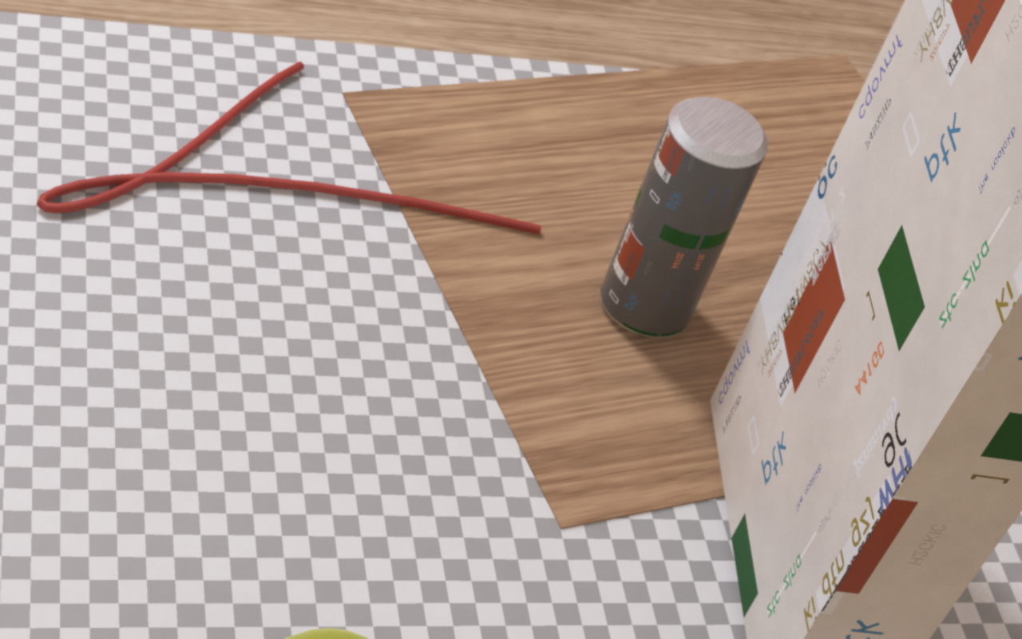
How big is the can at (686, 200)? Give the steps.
True span: about 13.9 cm
Edge pixels: (628, 330), (731, 102)
Apparent span = sqrt((731 - 628)^2 + (330 - 102)^2) = 250 px
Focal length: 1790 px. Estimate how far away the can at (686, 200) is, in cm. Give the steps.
Depth = focal length * true span / apparent span = 1790 * 13.9 / 250 = 99.5 cm
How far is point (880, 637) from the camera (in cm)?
78.4
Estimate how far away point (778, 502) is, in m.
0.83
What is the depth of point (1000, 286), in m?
0.65
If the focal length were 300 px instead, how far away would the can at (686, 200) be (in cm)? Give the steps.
Depth = focal length * true span / apparent span = 300 * 13.9 / 250 = 16.7 cm
